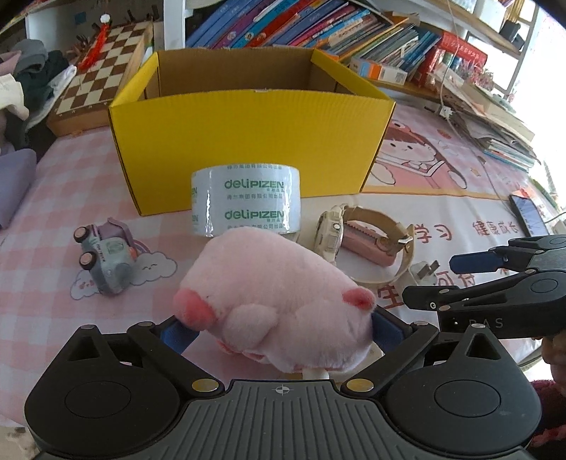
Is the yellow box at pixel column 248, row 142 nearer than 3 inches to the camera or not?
no

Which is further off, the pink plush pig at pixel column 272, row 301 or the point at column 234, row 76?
the point at column 234, row 76

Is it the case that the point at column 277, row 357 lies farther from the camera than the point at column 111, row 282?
no

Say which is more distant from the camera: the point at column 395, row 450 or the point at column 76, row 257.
the point at column 76, row 257

